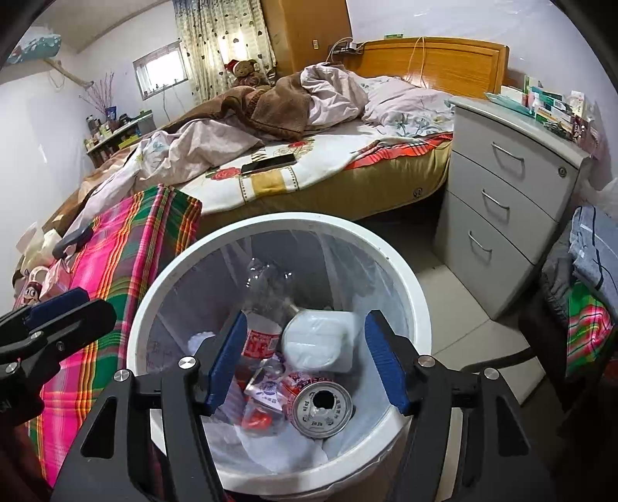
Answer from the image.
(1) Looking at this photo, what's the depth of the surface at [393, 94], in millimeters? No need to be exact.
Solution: 741 millimeters.
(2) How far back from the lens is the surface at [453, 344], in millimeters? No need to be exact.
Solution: 556 millimeters.
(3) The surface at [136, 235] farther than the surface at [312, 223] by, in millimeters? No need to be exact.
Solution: 58 millimeters.
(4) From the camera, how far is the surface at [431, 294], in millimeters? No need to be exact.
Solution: 690 millimeters.
